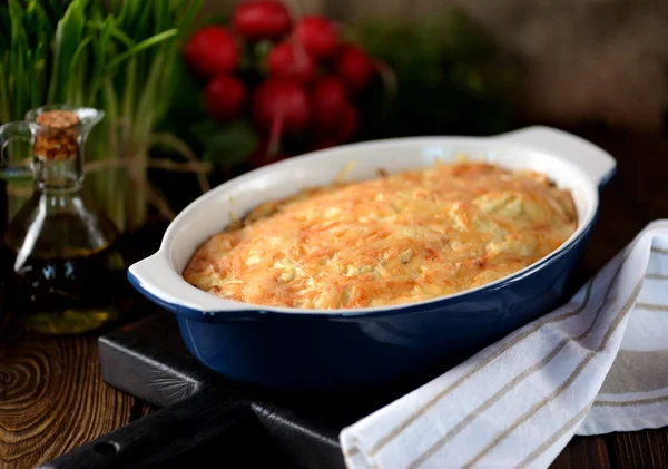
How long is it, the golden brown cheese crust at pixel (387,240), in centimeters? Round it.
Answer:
roughly 22 centimeters
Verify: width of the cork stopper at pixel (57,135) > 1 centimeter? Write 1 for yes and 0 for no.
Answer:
1
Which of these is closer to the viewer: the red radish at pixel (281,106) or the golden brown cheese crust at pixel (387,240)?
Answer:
the golden brown cheese crust
